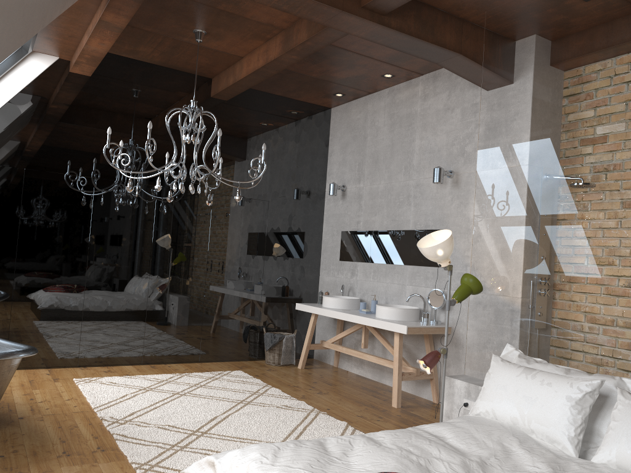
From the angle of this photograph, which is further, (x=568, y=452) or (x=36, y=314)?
(x=36, y=314)

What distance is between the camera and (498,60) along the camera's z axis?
4200 millimetres

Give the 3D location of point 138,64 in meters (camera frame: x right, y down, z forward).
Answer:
(-1.95, -1.90, 6.04)

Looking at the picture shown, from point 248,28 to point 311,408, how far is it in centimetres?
345

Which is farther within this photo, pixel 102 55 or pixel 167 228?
pixel 167 228

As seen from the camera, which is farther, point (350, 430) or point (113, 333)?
point (113, 333)

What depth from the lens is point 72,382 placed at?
510 cm

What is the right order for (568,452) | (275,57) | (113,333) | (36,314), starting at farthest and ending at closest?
(113,333) > (36,314) > (275,57) > (568,452)

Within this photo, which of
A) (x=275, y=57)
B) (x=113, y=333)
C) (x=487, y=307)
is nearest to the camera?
(x=487, y=307)

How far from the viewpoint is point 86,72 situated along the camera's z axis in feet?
18.6

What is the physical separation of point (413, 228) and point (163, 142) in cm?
295

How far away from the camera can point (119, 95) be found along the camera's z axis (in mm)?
5934

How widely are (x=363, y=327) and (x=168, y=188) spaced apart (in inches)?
106

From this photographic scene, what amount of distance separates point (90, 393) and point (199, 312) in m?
1.85

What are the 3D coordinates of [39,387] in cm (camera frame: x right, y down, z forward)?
(-244, 133, 482)

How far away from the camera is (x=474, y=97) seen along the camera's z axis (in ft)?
17.1

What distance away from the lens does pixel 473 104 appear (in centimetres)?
522

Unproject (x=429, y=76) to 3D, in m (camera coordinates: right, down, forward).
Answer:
(1.21, -1.70, 5.78)

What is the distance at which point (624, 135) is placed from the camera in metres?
3.32

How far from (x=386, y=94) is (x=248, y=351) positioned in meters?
3.52

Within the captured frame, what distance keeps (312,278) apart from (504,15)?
13.3 feet

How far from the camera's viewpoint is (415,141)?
19.3ft

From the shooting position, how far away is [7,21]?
3055mm
